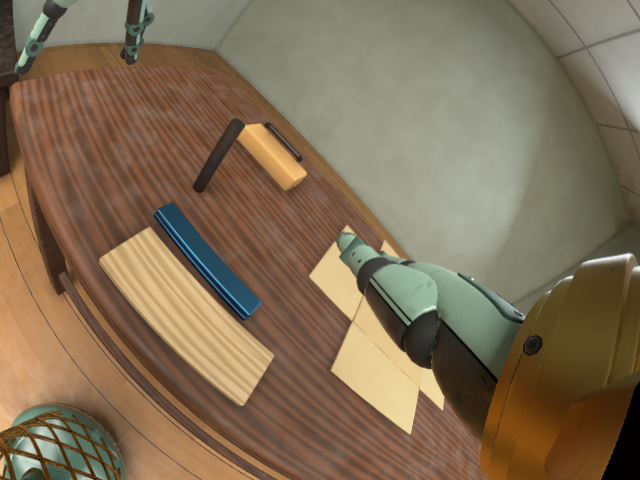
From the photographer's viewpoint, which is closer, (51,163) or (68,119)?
(51,163)

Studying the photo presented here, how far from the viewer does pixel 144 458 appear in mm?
557

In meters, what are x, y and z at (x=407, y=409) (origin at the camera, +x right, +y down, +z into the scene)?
(0.160, 0.311, 0.405)

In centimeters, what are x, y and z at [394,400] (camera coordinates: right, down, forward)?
(13.0, 28.1, 39.8)

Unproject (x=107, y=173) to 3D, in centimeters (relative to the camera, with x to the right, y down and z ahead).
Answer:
(-28.5, -8.9, 27.3)

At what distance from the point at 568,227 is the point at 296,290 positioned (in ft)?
10.620

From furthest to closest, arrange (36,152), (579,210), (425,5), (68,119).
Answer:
(579,210), (425,5), (68,119), (36,152)

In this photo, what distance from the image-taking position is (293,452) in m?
0.247

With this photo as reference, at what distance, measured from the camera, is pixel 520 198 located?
2.202m

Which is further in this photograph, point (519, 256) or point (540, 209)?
point (519, 256)

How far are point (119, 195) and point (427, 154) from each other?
104.24 inches

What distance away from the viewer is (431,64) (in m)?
2.009

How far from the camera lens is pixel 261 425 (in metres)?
0.247

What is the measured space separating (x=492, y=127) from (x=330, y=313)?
2.597m

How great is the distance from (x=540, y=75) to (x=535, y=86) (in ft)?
0.460

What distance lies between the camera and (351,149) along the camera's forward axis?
8.850 feet

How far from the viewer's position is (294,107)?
8.871 feet

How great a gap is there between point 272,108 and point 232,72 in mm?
712

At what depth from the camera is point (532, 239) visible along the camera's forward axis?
7.551ft

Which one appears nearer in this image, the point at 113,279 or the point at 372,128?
the point at 113,279

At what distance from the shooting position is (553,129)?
1762 mm

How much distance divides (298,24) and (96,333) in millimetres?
3123

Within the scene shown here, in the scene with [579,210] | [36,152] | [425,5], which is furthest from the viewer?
[579,210]
